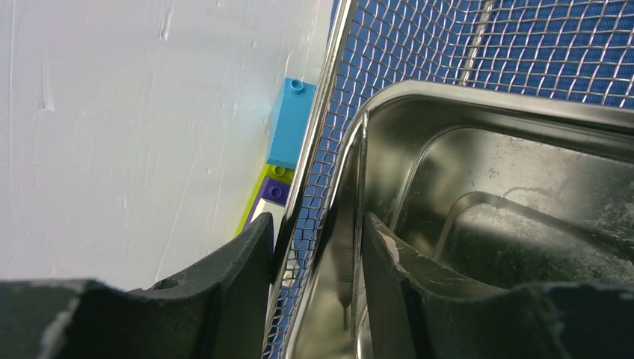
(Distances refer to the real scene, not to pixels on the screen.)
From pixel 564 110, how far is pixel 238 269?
3.55 inches

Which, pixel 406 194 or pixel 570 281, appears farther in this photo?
pixel 406 194

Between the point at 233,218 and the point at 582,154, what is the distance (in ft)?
0.71

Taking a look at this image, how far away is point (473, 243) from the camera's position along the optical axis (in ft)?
0.43

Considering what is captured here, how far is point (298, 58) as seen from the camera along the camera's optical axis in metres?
0.25

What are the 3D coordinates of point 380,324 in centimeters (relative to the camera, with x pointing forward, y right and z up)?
(10.7, 2.0, -4.8)

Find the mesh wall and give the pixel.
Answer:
[313,172]

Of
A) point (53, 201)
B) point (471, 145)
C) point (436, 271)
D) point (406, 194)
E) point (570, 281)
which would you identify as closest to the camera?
point (436, 271)

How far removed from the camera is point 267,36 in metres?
0.23

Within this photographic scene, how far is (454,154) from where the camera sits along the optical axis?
0.14 m

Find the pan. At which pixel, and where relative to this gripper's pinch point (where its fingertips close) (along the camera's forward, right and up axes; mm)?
[478,187], offset (-16, 67, 16)

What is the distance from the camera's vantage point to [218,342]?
69 millimetres

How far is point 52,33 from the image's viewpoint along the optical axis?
6.41 inches

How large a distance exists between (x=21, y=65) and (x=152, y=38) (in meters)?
0.06

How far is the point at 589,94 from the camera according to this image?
112 mm

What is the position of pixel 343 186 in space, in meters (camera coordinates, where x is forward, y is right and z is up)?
(0.137, 0.009, -0.003)

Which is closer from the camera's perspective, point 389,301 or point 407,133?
point 389,301

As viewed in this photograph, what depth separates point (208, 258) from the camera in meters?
0.09

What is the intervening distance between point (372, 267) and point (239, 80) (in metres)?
0.17
